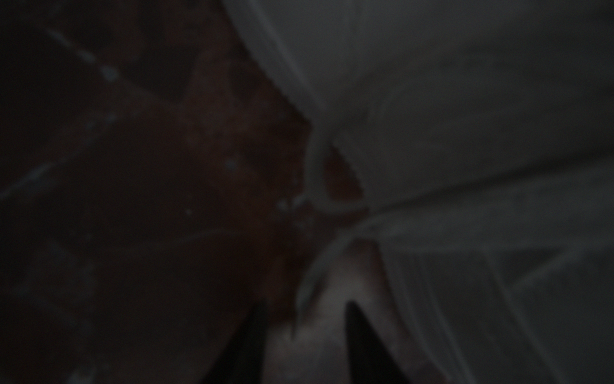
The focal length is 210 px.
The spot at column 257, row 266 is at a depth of 105 mm.
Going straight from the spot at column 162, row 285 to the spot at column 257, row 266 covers 42 mm.
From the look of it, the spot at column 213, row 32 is 98 mm from the camera.
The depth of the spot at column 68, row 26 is 87 mm.
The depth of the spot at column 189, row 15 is 96 mm.
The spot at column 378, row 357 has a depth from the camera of 63 mm.
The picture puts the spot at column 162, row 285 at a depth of 96 mm.
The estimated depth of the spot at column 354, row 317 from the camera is 81 mm.
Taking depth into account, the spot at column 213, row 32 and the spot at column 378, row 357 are 135 mm apart.
